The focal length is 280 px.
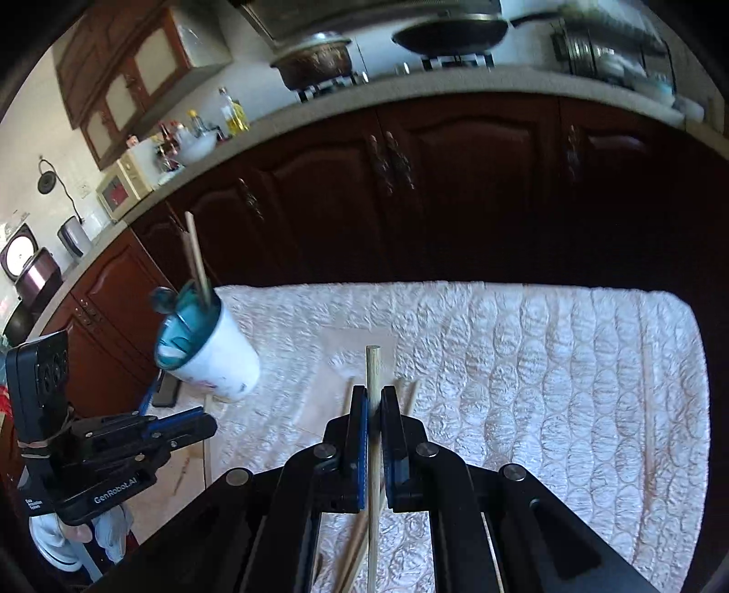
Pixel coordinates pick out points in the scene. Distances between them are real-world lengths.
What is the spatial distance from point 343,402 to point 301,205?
599 millimetres

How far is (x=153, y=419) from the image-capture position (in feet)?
0.521

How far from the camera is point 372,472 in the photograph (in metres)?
0.116

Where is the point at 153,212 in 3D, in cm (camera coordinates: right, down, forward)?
(-83.9, -44.1, 80.5)

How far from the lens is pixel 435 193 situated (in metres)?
0.598

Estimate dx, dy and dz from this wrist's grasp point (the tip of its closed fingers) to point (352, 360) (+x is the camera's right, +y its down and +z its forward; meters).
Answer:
(-0.018, 0.005, 0.200)

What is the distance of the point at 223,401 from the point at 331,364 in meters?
0.170

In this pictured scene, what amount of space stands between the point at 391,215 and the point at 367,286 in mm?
412

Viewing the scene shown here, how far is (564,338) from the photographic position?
0.764 feet

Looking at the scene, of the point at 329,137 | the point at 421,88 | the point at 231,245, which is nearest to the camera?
the point at 421,88

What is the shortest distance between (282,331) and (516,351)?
29.3 centimetres

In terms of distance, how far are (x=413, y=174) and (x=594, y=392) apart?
0.566m

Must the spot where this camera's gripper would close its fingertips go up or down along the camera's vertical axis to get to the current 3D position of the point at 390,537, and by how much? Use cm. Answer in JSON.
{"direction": "down", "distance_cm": 15.0}

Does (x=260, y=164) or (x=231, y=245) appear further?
(x=231, y=245)

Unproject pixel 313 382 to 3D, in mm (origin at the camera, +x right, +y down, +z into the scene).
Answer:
(-64, 70, 330)

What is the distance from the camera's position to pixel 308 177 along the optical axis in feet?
2.093

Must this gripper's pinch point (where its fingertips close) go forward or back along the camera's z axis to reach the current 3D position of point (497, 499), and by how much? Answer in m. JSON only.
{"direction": "back", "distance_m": 0.066}

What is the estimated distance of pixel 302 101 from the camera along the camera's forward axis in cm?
68.6

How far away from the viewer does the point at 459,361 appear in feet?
0.913

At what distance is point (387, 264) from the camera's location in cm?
80.7

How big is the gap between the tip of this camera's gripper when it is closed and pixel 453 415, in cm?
16.1

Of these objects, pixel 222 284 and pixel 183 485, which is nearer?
pixel 183 485

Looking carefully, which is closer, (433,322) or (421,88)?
(433,322)

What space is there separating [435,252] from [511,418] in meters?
0.574

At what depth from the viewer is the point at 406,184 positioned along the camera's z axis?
0.599 meters

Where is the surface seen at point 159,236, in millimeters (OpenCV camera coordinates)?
(-877, -369, 907)

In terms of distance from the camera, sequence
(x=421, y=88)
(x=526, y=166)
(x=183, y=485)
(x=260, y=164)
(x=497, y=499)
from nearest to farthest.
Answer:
(x=497, y=499), (x=183, y=485), (x=421, y=88), (x=526, y=166), (x=260, y=164)
